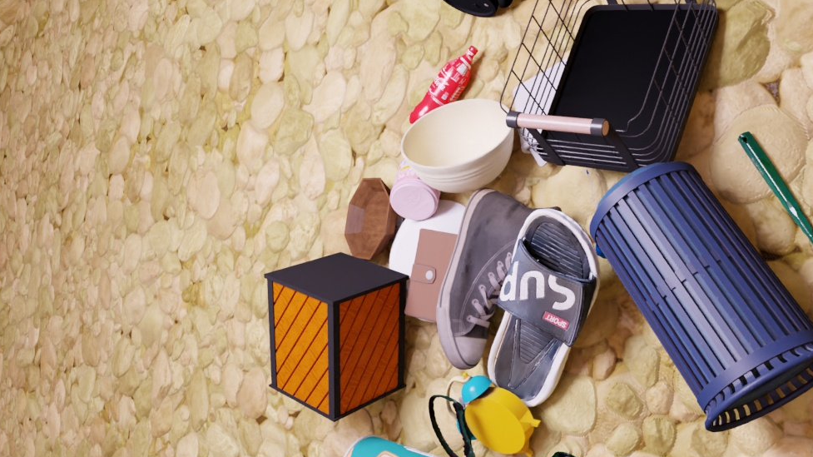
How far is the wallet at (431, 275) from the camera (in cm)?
102.2
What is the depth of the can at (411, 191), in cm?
106.6
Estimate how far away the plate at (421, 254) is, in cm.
106.7
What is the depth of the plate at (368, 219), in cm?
116.0
